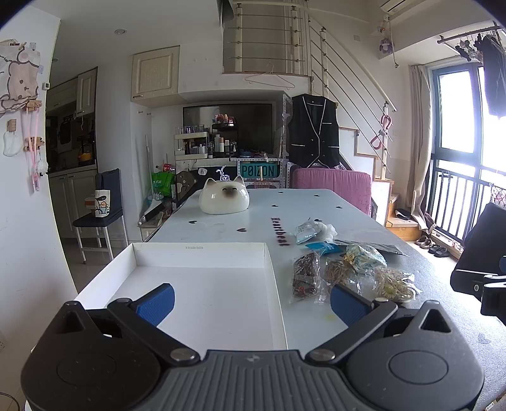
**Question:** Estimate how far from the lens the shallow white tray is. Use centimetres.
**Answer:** 43.3 centimeters

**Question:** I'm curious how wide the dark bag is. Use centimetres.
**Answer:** 4.0 centimeters

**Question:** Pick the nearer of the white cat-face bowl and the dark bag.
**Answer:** the dark bag

